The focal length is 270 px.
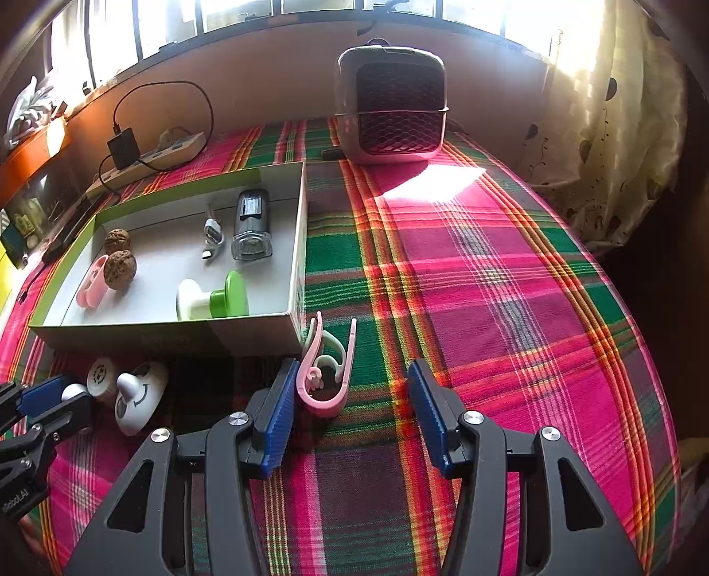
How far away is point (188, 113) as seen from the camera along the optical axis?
0.35 meters

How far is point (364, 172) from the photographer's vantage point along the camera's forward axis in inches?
10.05

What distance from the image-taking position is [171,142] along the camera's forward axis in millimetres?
330

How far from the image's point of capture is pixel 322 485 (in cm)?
9.4

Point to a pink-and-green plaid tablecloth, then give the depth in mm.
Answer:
[487,266], 171 mm

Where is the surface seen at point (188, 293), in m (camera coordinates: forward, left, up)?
(0.118, 0.081, 0.002)

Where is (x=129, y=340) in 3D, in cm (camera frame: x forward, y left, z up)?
(11.0, 12.2, -2.4)

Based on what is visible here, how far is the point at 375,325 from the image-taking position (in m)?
0.14

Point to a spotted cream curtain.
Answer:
(619, 133)

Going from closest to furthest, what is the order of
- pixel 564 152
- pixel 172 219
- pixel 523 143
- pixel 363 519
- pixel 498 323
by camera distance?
pixel 363 519 < pixel 498 323 < pixel 172 219 < pixel 564 152 < pixel 523 143

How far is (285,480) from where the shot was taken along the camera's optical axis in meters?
0.10

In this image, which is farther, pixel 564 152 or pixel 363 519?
pixel 564 152

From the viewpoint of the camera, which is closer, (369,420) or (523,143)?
(369,420)

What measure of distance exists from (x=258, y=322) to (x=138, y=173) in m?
0.42

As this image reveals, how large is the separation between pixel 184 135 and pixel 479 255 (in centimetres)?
52.3

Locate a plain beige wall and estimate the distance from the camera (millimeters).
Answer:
[274, 75], 338 millimeters

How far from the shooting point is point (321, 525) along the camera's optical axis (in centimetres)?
8.2

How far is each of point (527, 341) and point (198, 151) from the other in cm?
47.4

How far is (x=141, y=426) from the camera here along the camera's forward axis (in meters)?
0.09

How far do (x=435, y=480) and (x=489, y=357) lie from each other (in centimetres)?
6.9
